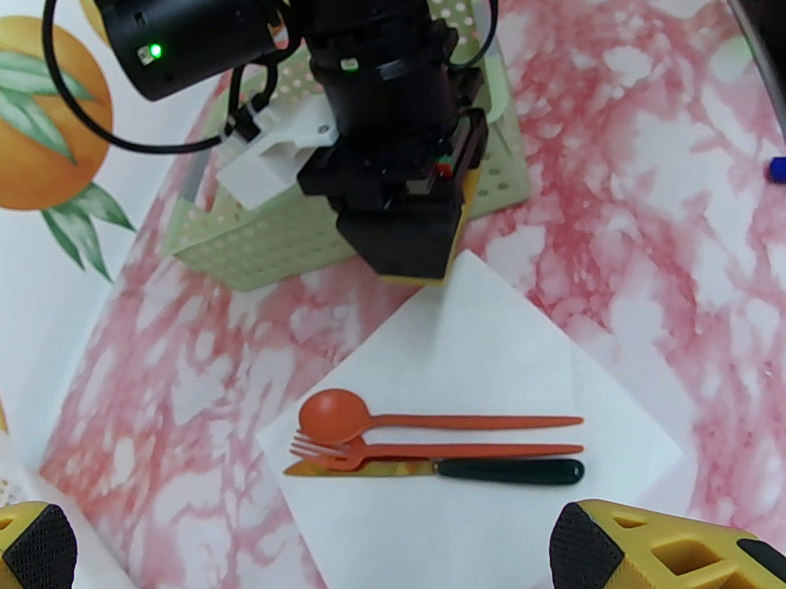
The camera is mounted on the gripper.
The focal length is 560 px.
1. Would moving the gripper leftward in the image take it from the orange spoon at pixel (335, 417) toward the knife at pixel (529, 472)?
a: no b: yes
a
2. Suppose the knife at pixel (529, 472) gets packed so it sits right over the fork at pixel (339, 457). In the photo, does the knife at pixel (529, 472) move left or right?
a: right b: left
b
